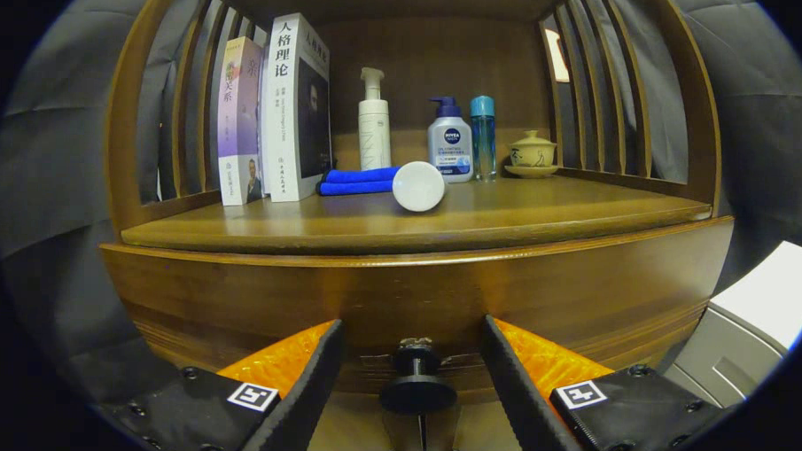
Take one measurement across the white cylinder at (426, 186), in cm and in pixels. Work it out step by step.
Real size ~ 3.8 cm
Edge pixels: (392, 186), (446, 186)
Apparent size = 446 - 392 = 54 px
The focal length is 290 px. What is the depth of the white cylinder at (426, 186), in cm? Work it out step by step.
Distance from the camera = focal length * real size / apparent size = 290 * 3.8 / 54 = 20.4 cm
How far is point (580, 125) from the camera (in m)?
0.393
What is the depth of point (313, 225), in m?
0.182
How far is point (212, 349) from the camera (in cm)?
14.7
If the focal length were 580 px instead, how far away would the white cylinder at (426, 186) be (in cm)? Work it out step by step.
Distance from the camera = focal length * real size / apparent size = 580 * 3.8 / 54 = 40.8 cm
